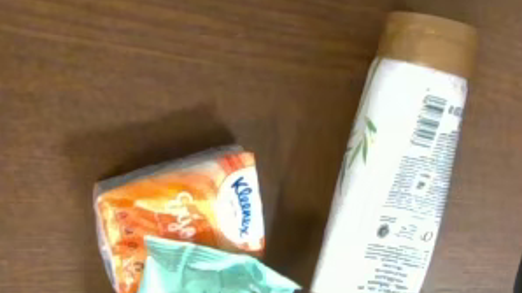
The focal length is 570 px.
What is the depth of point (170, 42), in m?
0.280
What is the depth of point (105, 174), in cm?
27.1
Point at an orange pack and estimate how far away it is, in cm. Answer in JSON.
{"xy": [186, 200], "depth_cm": 25.6}
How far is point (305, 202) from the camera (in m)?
0.308
